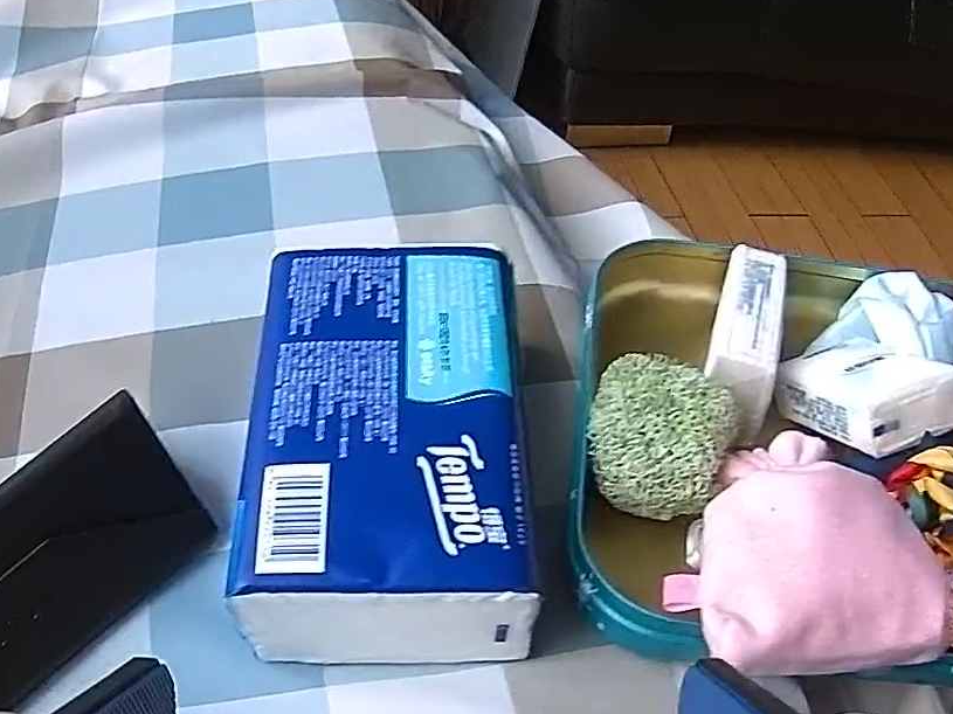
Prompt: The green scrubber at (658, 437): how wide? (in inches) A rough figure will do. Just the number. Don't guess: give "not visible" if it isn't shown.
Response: 2

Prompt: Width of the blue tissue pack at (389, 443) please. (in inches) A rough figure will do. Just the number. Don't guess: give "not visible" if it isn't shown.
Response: 4

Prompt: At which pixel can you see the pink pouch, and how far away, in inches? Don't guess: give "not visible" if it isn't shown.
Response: (816, 566), 9 inches

